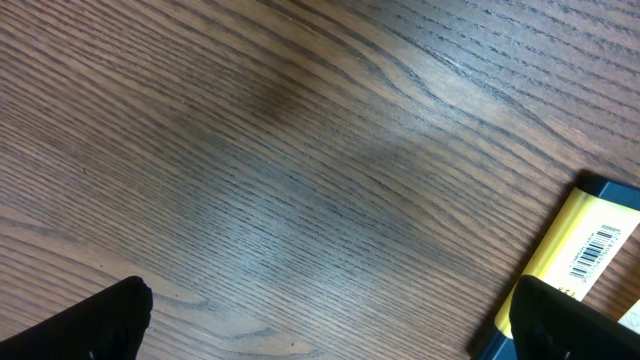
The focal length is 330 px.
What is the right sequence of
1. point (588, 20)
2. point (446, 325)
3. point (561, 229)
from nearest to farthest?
point (588, 20) → point (561, 229) → point (446, 325)

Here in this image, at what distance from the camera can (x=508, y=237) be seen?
154 mm

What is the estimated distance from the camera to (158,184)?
0.161 metres

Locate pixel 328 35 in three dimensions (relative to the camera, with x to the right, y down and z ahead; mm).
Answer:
(3, -60, 132)

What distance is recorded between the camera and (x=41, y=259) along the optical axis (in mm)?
184

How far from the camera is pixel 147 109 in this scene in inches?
5.86

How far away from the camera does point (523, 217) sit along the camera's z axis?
15.0 cm

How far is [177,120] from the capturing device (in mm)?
149

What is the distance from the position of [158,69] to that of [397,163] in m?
0.114

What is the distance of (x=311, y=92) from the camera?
0.460 ft

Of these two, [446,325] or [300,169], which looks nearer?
[300,169]

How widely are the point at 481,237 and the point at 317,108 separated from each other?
0.099 m

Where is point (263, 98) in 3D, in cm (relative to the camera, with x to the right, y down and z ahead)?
(-2.6, -3.7, 14.3)

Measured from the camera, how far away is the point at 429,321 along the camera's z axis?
175 mm

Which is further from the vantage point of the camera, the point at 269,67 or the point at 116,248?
the point at 116,248

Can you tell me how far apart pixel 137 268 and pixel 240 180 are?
83 millimetres

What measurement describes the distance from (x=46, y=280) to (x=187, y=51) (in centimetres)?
16.2

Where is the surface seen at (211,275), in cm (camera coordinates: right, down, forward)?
(-6.0, 5.1, 17.7)

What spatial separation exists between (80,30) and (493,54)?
17.5 cm

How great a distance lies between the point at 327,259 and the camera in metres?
0.167

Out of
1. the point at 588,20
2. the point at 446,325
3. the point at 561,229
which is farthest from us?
the point at 446,325

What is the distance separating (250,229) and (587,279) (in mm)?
165
